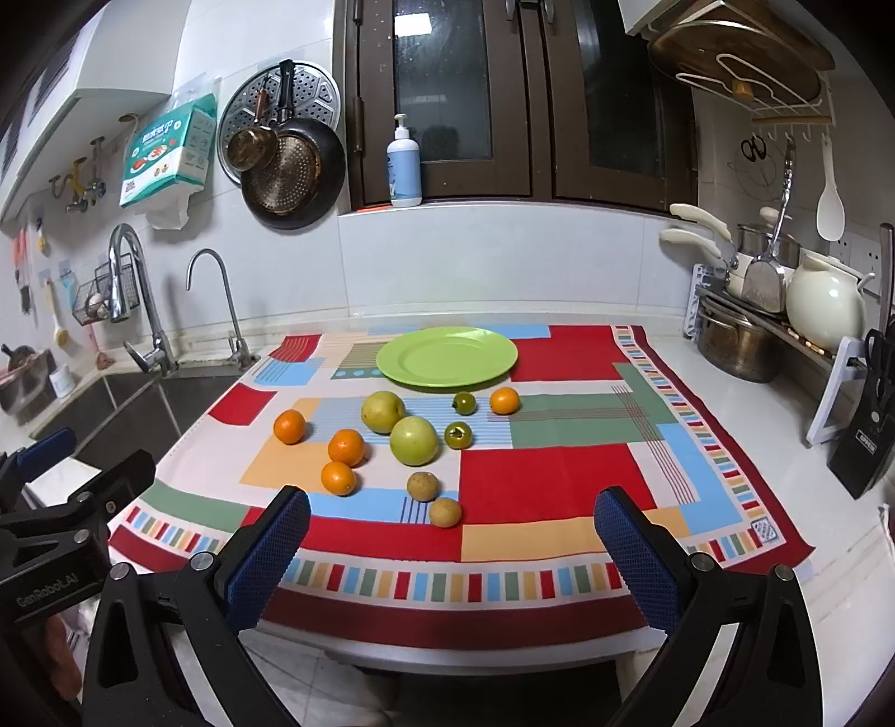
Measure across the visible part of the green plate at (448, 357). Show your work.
Actual size ≈ 21.8 cm
Opposite edges: (376, 357), (517, 357)
Apparent size = 517 - 376 = 141 px
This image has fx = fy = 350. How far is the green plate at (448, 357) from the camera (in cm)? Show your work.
Distance from the camera = focal length · actual size / apparent size = 350 · 21.8 / 141 = 54.1 cm
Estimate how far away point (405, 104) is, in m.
0.517
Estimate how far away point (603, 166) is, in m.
0.551
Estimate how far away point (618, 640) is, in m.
0.165
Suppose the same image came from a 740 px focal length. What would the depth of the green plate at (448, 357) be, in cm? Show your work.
Distance from the camera = focal length · actual size / apparent size = 740 · 21.8 / 141 = 114.4 cm
